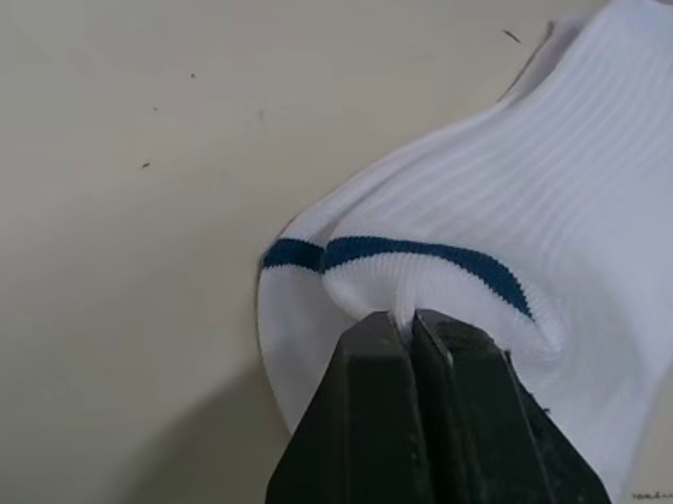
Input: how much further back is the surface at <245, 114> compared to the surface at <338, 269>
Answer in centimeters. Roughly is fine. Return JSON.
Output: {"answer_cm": 4}
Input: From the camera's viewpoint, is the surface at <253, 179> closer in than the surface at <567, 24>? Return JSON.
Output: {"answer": true}
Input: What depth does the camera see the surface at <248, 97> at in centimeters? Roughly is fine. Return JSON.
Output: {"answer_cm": 16}
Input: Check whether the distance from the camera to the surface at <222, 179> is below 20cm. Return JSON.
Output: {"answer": true}
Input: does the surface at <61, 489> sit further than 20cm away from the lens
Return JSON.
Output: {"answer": false}
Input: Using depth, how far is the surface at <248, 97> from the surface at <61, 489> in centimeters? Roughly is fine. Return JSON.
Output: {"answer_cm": 9}
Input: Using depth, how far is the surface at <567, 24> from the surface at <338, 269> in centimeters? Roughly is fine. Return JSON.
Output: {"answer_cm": 18}
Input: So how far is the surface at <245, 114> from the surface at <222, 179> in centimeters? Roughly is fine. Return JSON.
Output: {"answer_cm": 2}
